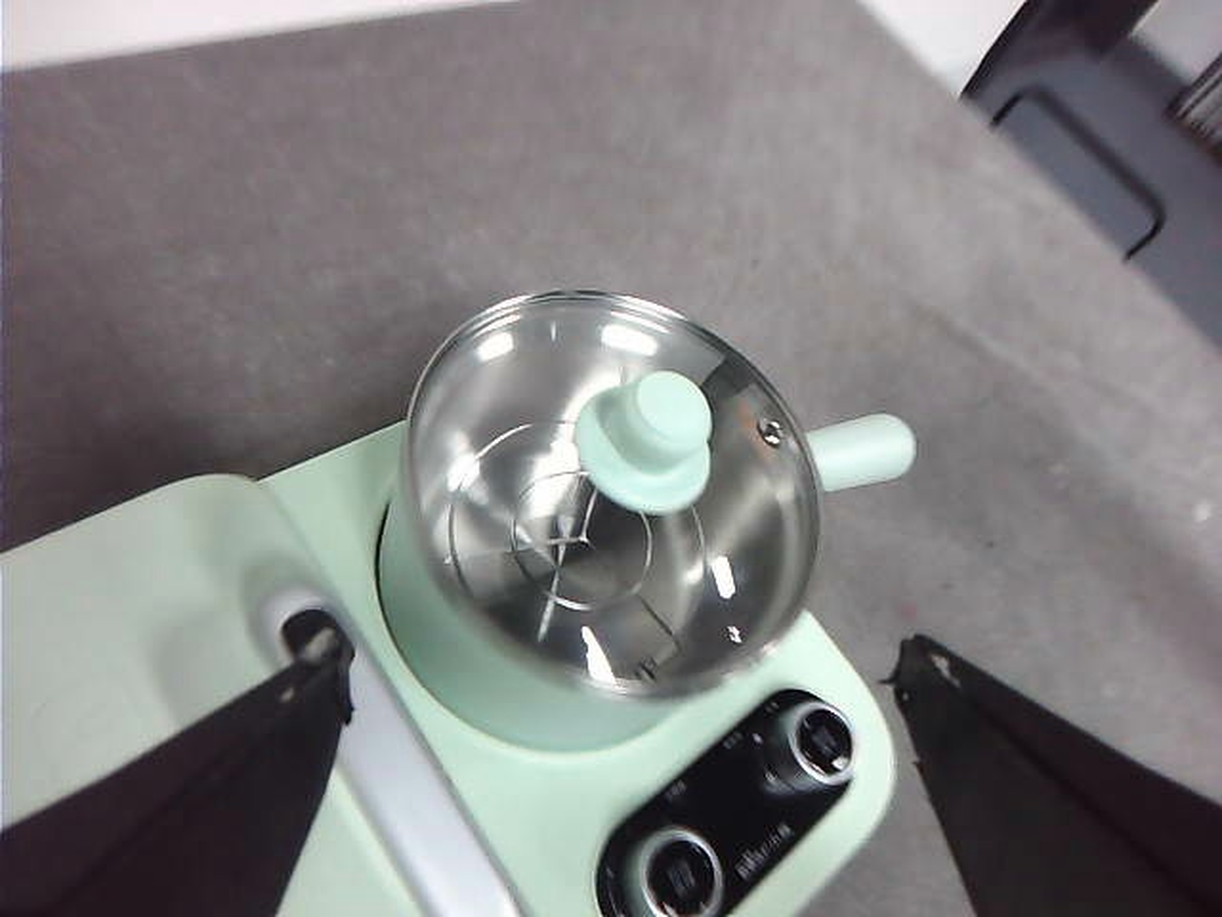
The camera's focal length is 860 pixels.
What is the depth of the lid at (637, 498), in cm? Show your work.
True size ~ 15.0 cm
Endpoints: (408, 427), (813, 553)
Size in the image = sqrt((813 - 408)**2 + (553 - 427)**2) = 424 px
Distance from the camera = focal length * true size / size in the image = 860 * 15.0 / 424 = 30.4 cm
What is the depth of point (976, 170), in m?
0.77
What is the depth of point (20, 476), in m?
0.38
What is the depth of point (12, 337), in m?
0.41
